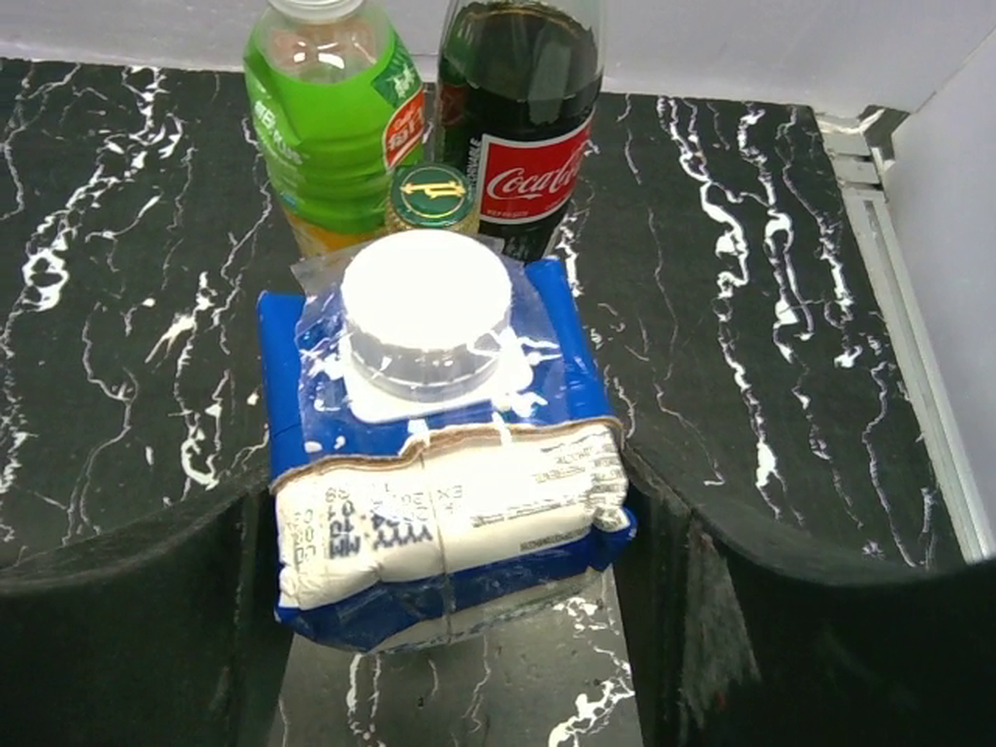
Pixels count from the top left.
* **object width the white cap:** 3 cm
* **nearer to lens (the small gold-capped bottle / the white cap):** the white cap
